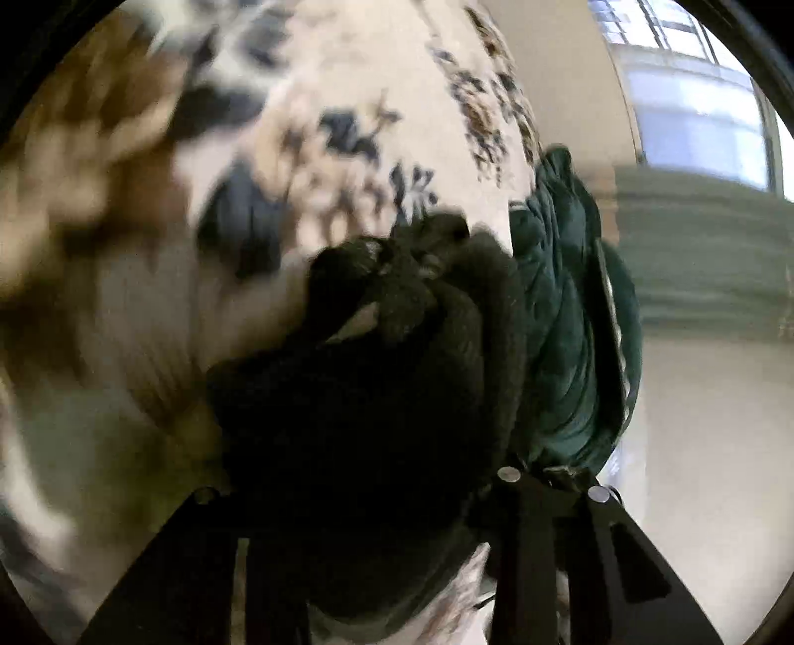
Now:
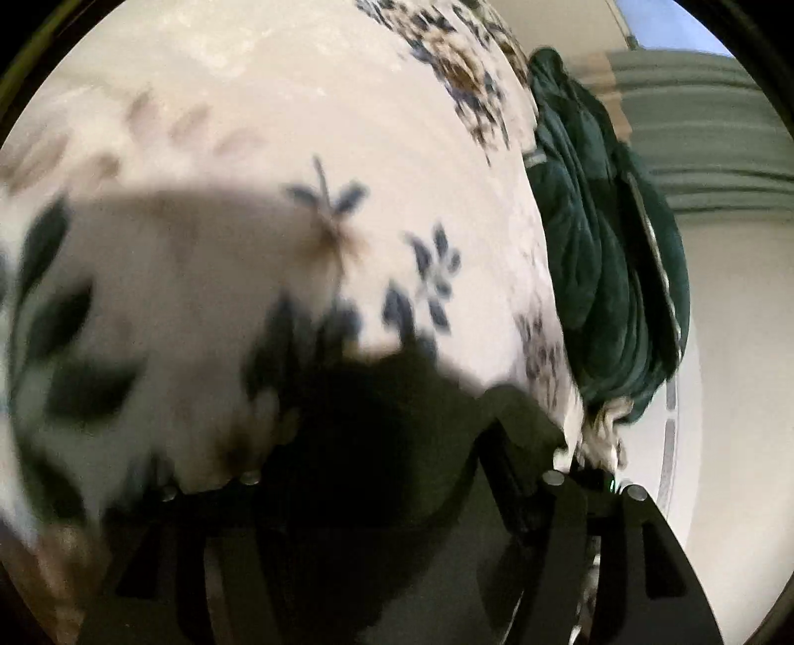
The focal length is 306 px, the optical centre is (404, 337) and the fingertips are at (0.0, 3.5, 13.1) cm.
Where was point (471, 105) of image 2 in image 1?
[478, 141]
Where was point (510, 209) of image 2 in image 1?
[488, 223]
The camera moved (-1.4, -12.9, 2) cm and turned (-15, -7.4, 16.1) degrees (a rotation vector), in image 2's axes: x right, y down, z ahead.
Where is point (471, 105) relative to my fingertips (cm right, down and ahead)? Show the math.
In image 1: (478, 141)
Lens distortion: too large to triangulate
Depth ≈ 21.6 cm
Right of the camera ≈ 6.1 cm
Down from the camera ≈ -21.3 cm
From the fingertips = (right, down, depth) - fingertips = (6.1, -21.3, 21.6) - (0.0, 3.5, 13.1) = (6.1, -24.8, 8.5) cm
Between the fingers? no
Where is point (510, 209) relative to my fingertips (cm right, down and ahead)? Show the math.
In image 1: (488, 223)
Lens distortion: noticeable, but triangulation still works here
Without the rotation = (488, 223) rotated by (15, 7.4, -16.1) degrees = (494, 82)
Shift in y = 82 - 209 = -127 px
Pixels from centre = 82 - 337 = -255 px
Depth = (focal length * move down - pixels from centre * move ahead) / shift = (306 * (-12.9) - (-255) * 2) / (-127) = (-3947.4 - (-510)) / (-127) = -3437.4 / (-127) = 27.1 cm
Right of the camera ≈ 10.5 cm
Down from the camera ≈ -12.6 cm
From the fingertips = (right, down, depth) - fingertips = (10.5, -12.6, 27.1) - (0.0, 3.5, 13.1) = (10.5, -16.1, 14.0) cm
Between the fingers? no
